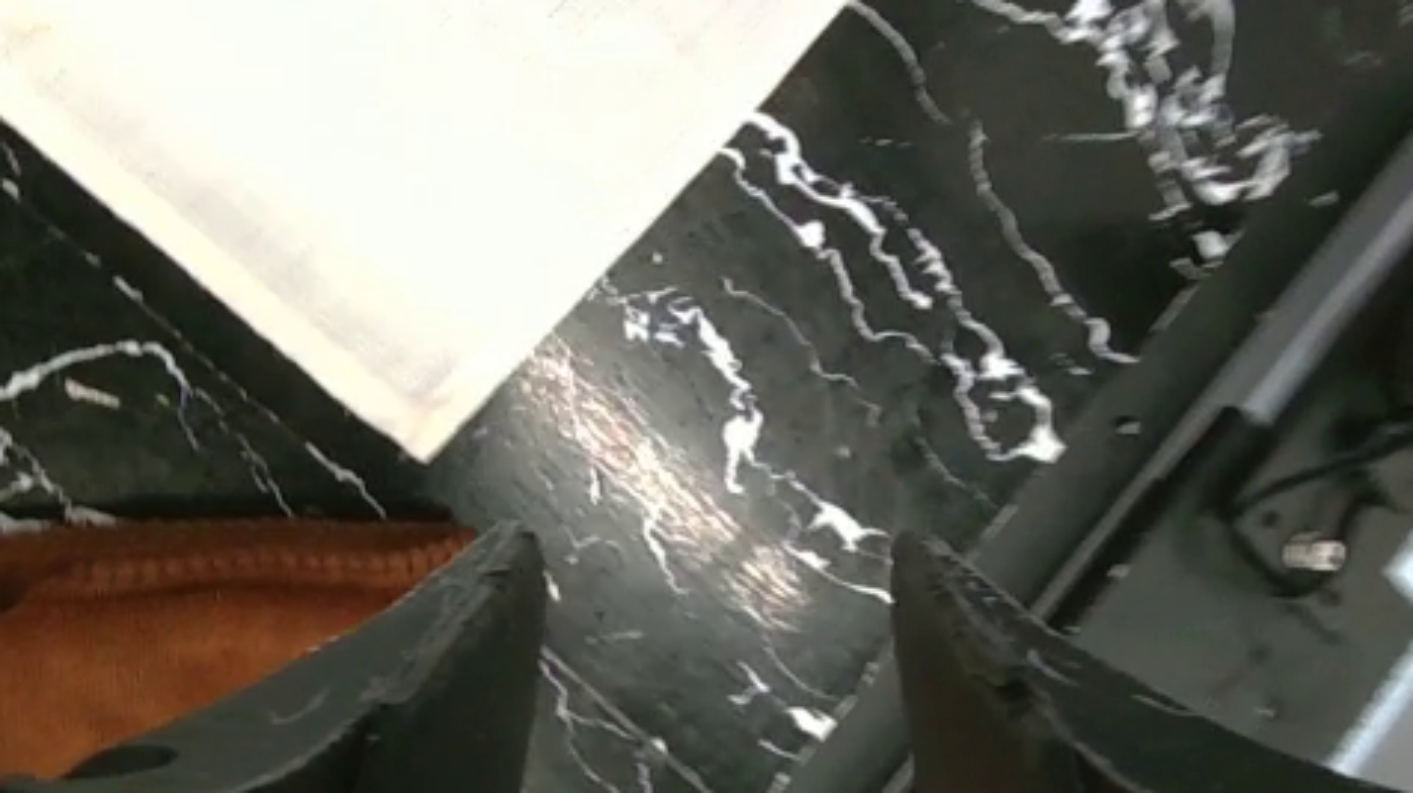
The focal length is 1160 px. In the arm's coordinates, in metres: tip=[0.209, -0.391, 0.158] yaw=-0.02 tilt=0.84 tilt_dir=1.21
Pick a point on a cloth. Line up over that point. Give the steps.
Cloth: at (1, 657)
Where the gripper would land: (525, 436)
Gap right in the picture ≈ -0.108 m
Gap up in the picture ≈ -0.037 m
Picture right, in the arm's axes = (cos(yaw), sin(yaw)) = (cos(-0.02), sin(-0.02)) = (1.000, -0.020)
Picture up, in the arm's axes = (-sin(yaw), cos(yaw)) = (0.020, 1.000)
Move = gap right × picture right + gap up × picture up = -0.108 × (1.000, -0.020) + (-0.037) × (0.020, 1.000) = (-0.109, -0.035) m
New position = tip + move = (0.209, -0.391) + (-0.109, -0.035) = (0.100, -0.426) m
Distance to move = √((-0.109)² + (-0.035)²) = 0.114 m
Lined up before the move (within 0.02 m)? 0.114 ≥ 0.02, so no
